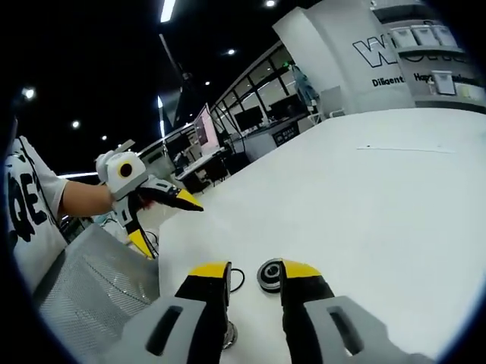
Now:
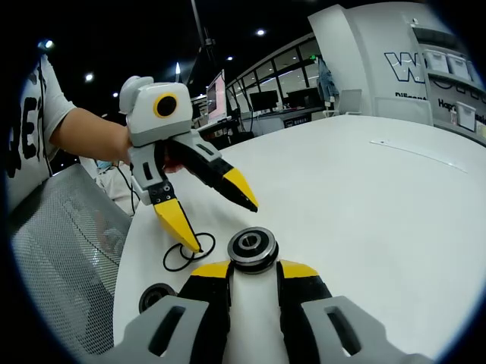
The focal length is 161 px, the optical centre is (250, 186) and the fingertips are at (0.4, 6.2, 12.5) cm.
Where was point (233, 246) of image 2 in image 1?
[261, 277]
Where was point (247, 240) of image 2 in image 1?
[271, 270]
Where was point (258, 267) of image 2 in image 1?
[279, 289]
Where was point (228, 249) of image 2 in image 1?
[258, 279]
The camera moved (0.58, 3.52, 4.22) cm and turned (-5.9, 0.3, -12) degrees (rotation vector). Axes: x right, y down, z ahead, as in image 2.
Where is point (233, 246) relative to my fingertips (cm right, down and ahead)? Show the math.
In image 1: (261, 277)
Lens distortion: too large to triangulate
Depth by eye ≈ 13.1 cm
Right of the camera ≈ -1.4 cm
Down from the camera ≈ 5.2 cm
From the fingertips = (right, down, depth) − fingertips = (-1.4, 5.2, 13.1) − (0.4, 6.2, 12.5) = (-1.8, -1.0, 0.6) cm
Between the fingers? maybe
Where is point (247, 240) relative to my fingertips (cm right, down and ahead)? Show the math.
In image 1: (271, 270)
Lens distortion: too large to triangulate
Depth by eye ≈ 13.4 cm
Right of the camera = (x − centre x) × depth / focal length = (247 − 250) × 13.4 / 161 = -0.2 cm
Down from the camera = (y − centre y) × depth / focal length = (240 − 186) × 13.4 / 161 = 4.5 cm
From the fingertips = (right, down, depth) − fingertips = (-0.2, 4.5, 13.4) − (0.4, 6.2, 12.5) = (-0.6, -1.7, 0.9) cm
Between the fingers? maybe
